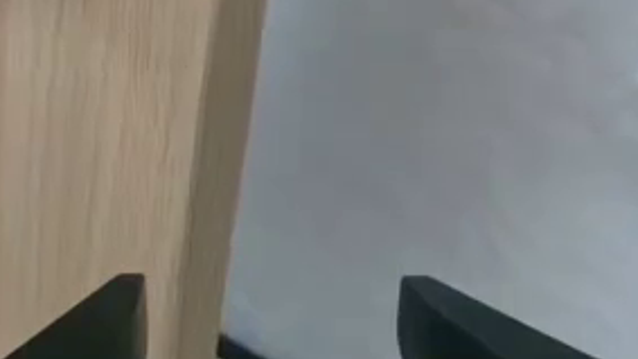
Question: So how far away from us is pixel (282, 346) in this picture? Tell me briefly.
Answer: Pixel (282, 346) sits about 304 mm away.

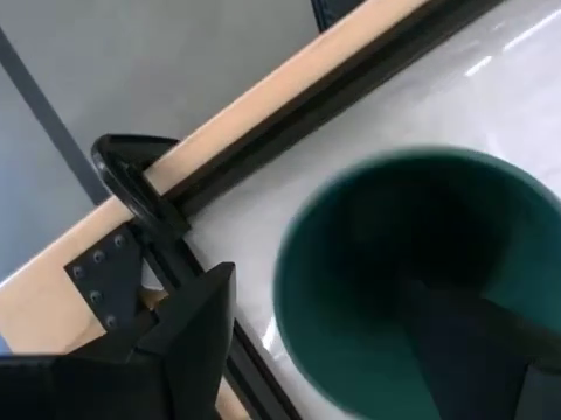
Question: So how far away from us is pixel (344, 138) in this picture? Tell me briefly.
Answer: Pixel (344, 138) sits about 203 mm away.

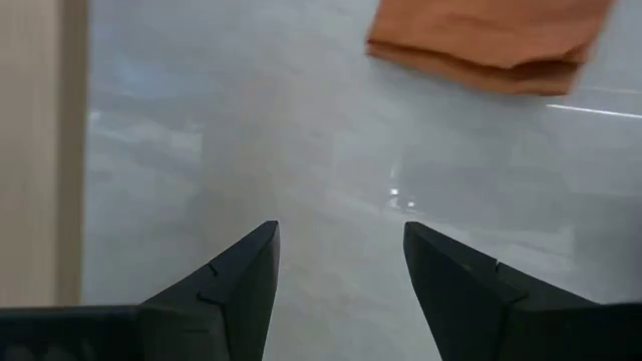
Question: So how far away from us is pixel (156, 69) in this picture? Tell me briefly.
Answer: Pixel (156, 69) sits about 320 mm away.

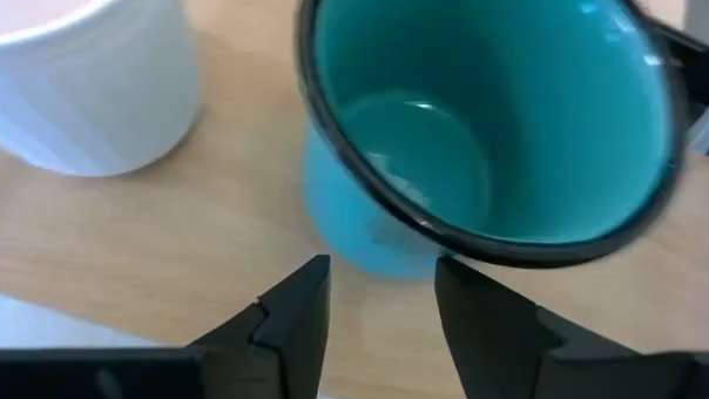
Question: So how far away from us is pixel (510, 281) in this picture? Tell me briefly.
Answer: Pixel (510, 281) sits about 194 mm away.

